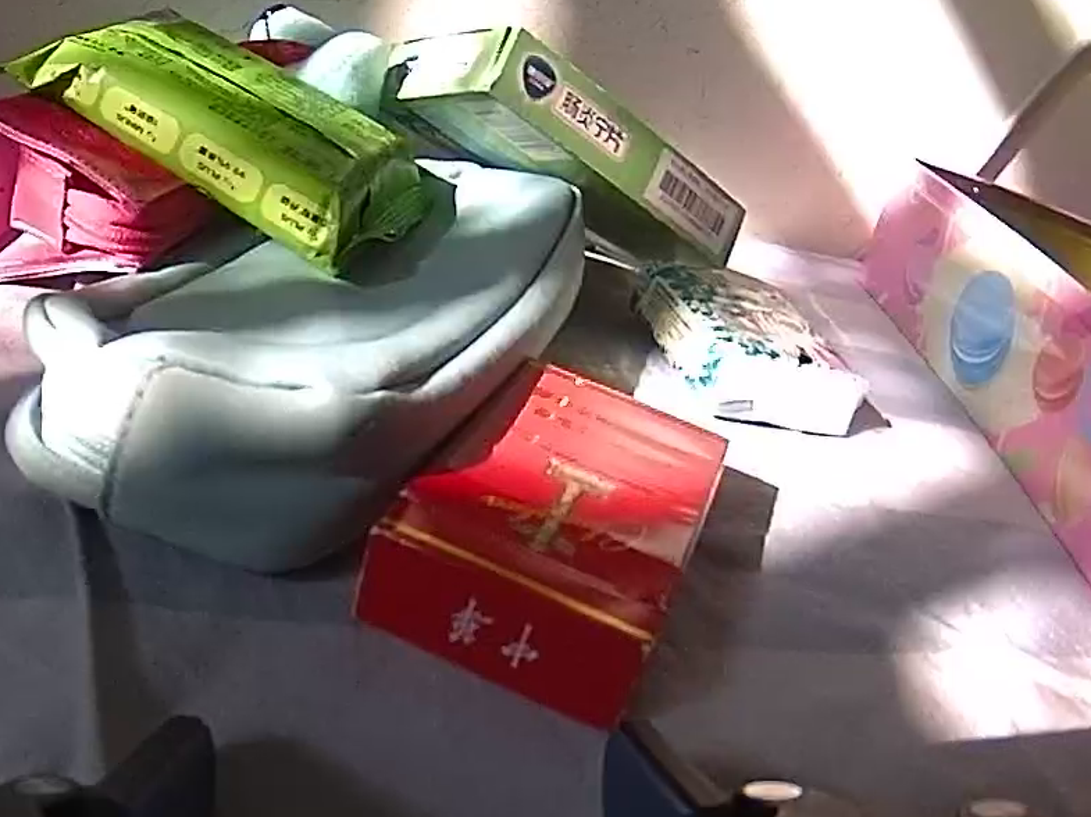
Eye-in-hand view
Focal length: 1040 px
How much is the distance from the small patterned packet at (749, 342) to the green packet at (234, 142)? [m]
Somewhere around 0.16 m.
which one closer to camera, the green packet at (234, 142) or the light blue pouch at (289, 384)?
The light blue pouch, by the look of it.
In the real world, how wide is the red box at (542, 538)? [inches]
roughly 2 in
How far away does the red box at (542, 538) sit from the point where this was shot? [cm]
It's about 20 cm away.
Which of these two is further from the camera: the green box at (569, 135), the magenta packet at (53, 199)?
The green box is further away.
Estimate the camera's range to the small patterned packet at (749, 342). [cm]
Depth: 29 cm.
